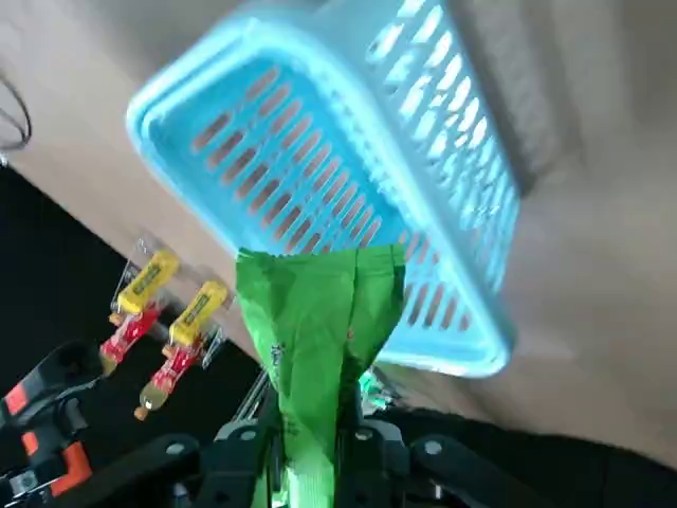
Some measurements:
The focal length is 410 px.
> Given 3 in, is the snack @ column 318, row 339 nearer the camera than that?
No
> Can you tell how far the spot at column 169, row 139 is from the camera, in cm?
~31.3 cm
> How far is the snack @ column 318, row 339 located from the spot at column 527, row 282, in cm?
~44.8 cm
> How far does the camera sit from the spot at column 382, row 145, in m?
~0.194 m
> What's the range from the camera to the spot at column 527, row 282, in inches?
~19.9 in
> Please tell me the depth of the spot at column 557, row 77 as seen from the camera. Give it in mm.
~310 mm
